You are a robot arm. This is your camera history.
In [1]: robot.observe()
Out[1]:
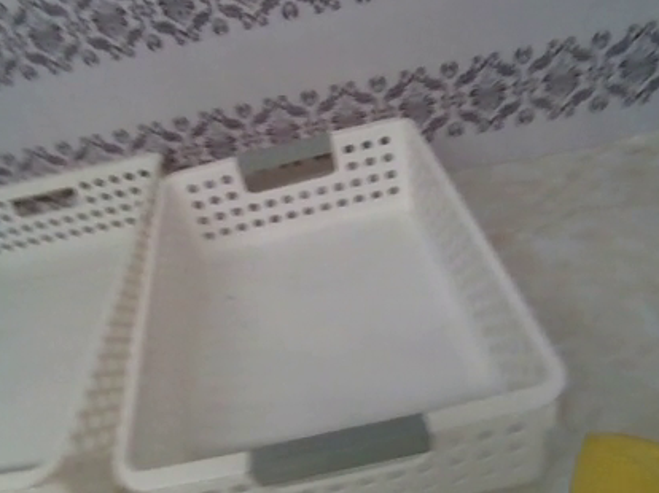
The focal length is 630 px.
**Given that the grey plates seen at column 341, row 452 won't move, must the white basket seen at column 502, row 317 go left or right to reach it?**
left

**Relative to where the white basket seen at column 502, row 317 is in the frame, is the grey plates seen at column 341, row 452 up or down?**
down

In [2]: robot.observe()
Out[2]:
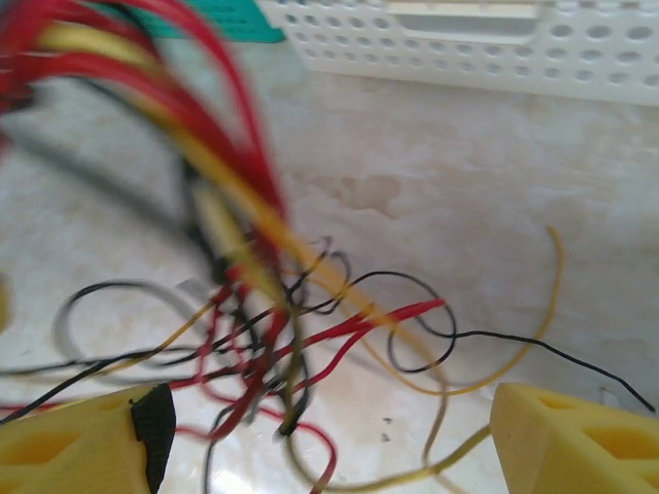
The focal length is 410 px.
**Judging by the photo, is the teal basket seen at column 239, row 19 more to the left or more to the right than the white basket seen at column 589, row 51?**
left

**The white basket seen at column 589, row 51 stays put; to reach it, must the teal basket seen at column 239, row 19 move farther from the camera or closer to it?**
closer

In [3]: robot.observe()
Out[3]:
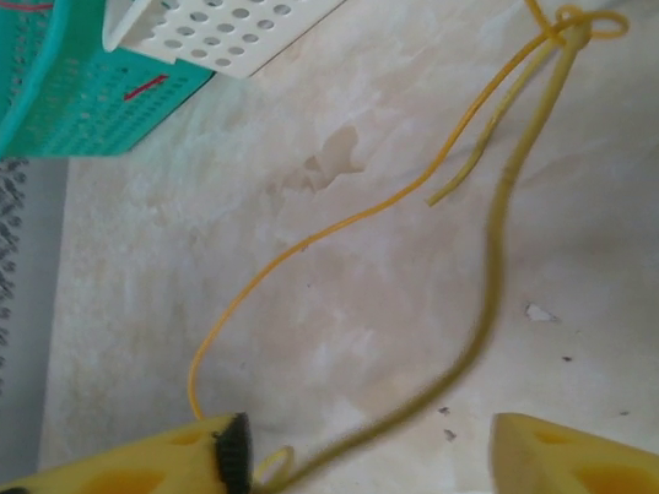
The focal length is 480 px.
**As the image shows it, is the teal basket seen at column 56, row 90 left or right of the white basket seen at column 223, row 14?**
left

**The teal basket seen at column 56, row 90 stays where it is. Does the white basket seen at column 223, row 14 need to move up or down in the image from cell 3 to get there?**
down

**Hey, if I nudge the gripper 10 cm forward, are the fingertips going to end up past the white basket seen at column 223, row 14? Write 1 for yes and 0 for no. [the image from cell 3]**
0

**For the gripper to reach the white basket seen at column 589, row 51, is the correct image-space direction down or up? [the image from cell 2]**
up

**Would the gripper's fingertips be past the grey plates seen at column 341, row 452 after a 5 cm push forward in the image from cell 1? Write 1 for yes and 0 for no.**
0

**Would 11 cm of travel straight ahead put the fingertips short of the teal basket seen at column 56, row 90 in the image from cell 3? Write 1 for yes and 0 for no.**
1

